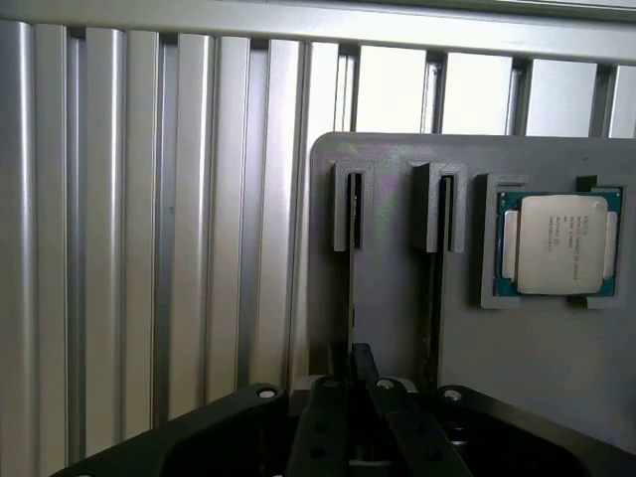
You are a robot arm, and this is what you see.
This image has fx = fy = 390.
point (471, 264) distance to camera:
17.4 centimetres.
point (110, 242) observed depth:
17.8 centimetres.
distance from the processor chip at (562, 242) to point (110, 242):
19.7 centimetres.
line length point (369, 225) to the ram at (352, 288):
2.9 centimetres.
